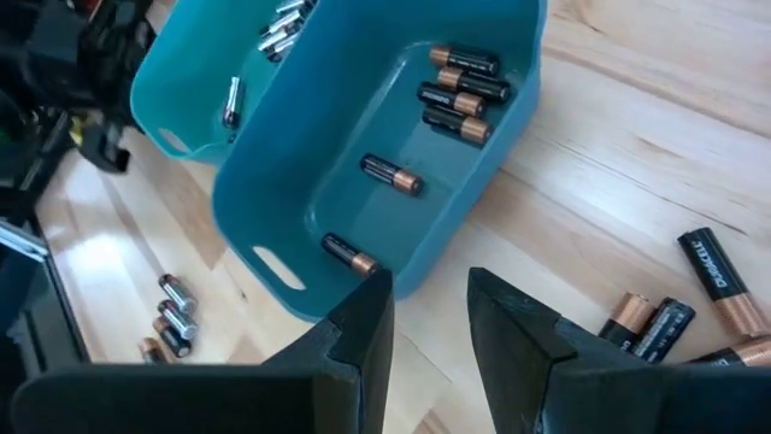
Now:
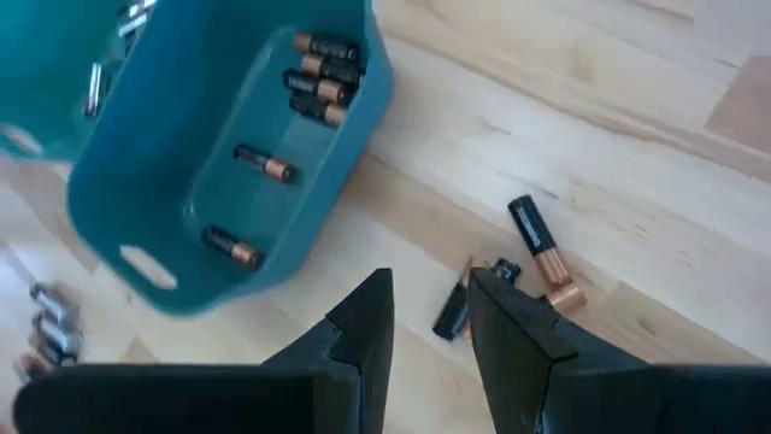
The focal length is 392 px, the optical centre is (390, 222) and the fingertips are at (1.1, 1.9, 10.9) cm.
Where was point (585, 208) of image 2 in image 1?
out of view
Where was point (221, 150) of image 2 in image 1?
[346, 159]
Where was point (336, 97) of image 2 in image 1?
[475, 110]
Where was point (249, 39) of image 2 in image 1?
[386, 51]
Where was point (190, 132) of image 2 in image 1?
[321, 140]
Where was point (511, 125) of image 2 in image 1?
[680, 147]
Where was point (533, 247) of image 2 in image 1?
[713, 290]
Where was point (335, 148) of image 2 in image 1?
[482, 162]
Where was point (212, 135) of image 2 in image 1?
[339, 144]
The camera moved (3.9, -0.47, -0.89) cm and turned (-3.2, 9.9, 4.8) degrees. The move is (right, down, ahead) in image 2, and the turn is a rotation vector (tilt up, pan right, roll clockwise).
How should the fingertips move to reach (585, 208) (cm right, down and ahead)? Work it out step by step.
In image 1: out of view, so can't triangulate
Estimated depth: about 20.8 cm
Right of the camera = (x - centre x) * depth / focal length = (585 - 390) * 20.8 / 392 = 10.3 cm
Down from the camera = (y - centre y) * depth / focal length = (208 - 222) * 20.8 / 392 = -0.7 cm
From the fingertips = (right, down, depth) - fingertips = (10.3, -0.7, 20.8) - (1.1, 1.9, 10.9) = (9.2, -2.6, 9.9) cm
Between the fingers? no
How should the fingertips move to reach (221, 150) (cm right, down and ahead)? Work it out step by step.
In image 1: (346, 159)
Lens distortion: small
Without the rotation = (346, 159) rotated by (3.2, -9.9, -4.8) degrees = (268, 141)
Disparity in x = 268 - 221 = 47 px
Pixels from centre = 268 - 390 = -122 px
Depth = (focal length * move right - pixels from centre * move ahead) / disparity = (392 * 3.9 - (-122) * (-0.89)) / 47 = (1528.8 - 108.58) / 47 = 1420.22 / 47 = 30.2 cm
Right of the camera: about -13.2 cm
Down from the camera: about -5.6 cm
From the fingertips = (right, down, depth) - fingertips = (-13.2, -5.6, 30.2) - (1.1, 1.9, 10.9) = (-14.3, -7.5, 19.3) cm
Between the fingers? no
